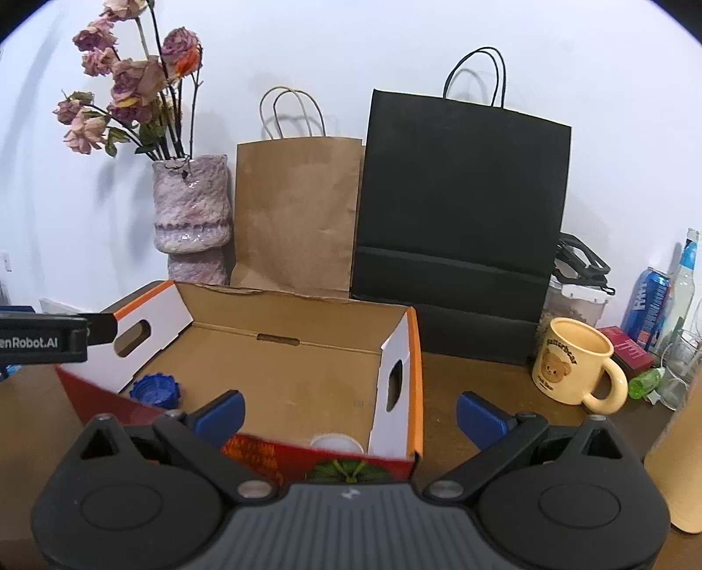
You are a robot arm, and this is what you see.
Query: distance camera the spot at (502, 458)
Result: 66 mm.
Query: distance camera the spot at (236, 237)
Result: 500 mm.
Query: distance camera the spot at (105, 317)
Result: 157 mm.
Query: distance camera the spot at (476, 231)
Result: 363 mm.
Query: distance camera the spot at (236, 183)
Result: 472 mm.
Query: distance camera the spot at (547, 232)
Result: 337 mm.
